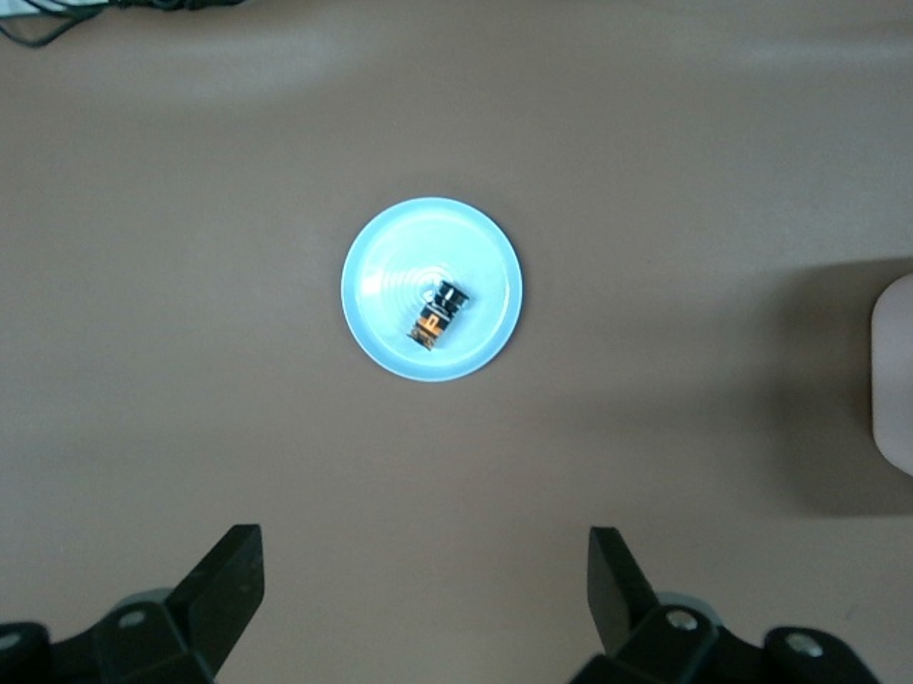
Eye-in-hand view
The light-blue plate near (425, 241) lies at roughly 56.8 cm from the camera.
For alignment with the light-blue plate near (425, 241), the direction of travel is left.
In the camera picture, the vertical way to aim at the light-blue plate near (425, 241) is up.
